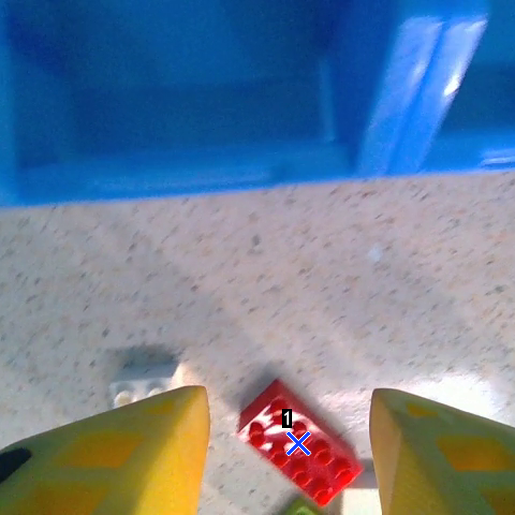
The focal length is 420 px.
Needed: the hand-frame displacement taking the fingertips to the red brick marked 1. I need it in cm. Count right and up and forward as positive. (1, -11, 8)
